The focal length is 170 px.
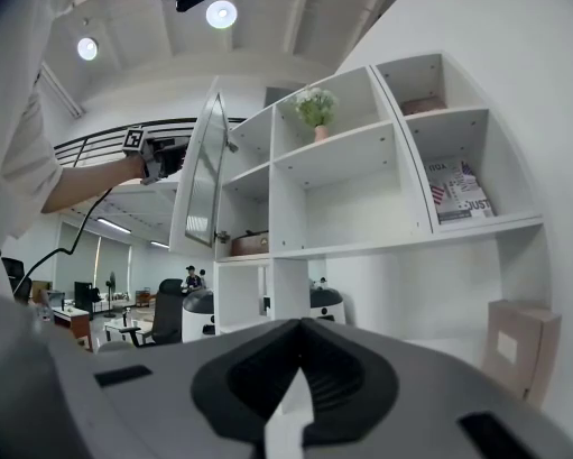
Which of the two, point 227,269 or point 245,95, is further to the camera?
point 245,95

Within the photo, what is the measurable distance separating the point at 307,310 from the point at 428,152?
2.283 feet

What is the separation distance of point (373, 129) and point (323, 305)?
45.91 inches

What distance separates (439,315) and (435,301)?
6.9 cm

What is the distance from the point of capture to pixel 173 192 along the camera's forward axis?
2.517m

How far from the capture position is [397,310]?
31.65 inches

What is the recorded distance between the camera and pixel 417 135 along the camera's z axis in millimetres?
362

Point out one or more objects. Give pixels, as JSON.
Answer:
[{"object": "white cabinet door", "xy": [202, 174]}]

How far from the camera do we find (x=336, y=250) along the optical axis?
1.265ft

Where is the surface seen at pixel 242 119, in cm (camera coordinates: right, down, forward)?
(-76.5, -185.5, 256.7)

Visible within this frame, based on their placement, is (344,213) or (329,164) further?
(344,213)

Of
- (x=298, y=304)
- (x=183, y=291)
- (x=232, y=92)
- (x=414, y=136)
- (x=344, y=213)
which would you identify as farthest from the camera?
(x=232, y=92)

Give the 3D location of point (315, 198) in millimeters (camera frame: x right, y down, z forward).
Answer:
(121, -133, 695)

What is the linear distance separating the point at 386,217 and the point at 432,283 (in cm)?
44.3

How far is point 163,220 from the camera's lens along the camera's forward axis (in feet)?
11.844

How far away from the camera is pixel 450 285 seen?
0.499 metres

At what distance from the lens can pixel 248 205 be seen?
810mm

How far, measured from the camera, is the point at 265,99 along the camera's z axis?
9.727 feet
